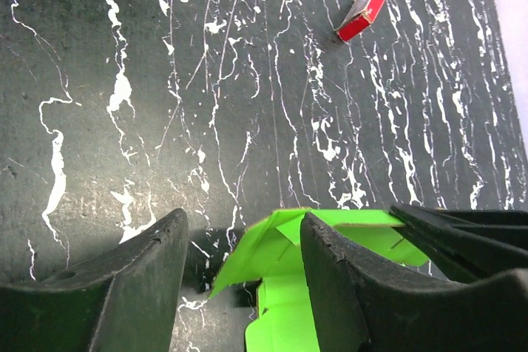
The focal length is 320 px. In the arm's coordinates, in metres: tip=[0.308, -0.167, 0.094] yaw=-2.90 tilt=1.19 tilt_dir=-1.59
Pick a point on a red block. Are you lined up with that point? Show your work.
Red block: pixel (361, 16)
Spot straight below the gripper: (179, 230)
Offset right in the image ≈ 0.162 m
Offset up in the image ≈ 0.214 m
Image right, in the arm's axes = (cos(yaw), sin(yaw)) = (cos(-2.90), sin(-2.90)) = (-0.971, -0.239)
Image up, in the arm's axes = (-sin(yaw), cos(yaw)) = (0.239, -0.971)
Move = offset right * image right + offset up * image up = 0.162 * (-0.971, -0.239) + 0.214 * (0.239, -0.971) = (-0.106, -0.247) m
Target = tip + move = (0.308, -0.167) + (-0.106, -0.247) = (0.202, -0.414) m
Distance to move = sqrt((-0.106)^2 + (-0.247)^2) = 0.269 m
Lined up (within 0.02 m)? 0.269 >= 0.02, so no
